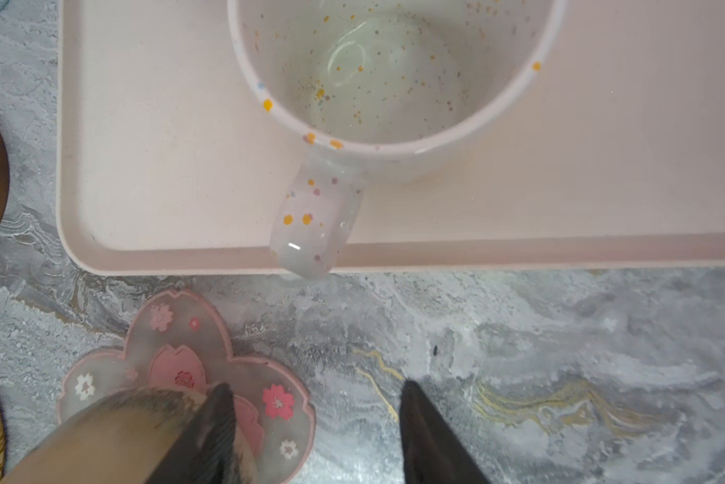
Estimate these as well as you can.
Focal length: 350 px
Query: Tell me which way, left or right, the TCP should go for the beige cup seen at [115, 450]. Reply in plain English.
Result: Compared with the jaws, the beige cup seen at [115, 450] is off to the left.
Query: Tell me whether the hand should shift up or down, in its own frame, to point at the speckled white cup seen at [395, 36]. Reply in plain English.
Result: To aim directly at the speckled white cup seen at [395, 36], the end effector must shift, in its own frame, up.
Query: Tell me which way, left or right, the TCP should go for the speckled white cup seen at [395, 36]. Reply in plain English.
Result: Compared with the jaws, the speckled white cup seen at [395, 36] is off to the right.
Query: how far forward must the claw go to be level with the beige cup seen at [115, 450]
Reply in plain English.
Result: For the fingertips to be even with the beige cup seen at [115, 450], the arm must advance 0.012 m.
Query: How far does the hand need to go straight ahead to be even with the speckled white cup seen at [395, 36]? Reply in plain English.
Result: Ignoring sideways offset, the speckled white cup seen at [395, 36] is ahead of the fingertips along the gripper's axis by 0.123 m.
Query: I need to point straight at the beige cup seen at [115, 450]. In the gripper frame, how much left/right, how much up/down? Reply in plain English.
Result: The sideways and vertical offset from the gripper's axis to the beige cup seen at [115, 450] is 0.069 m to the left and 0.040 m down.
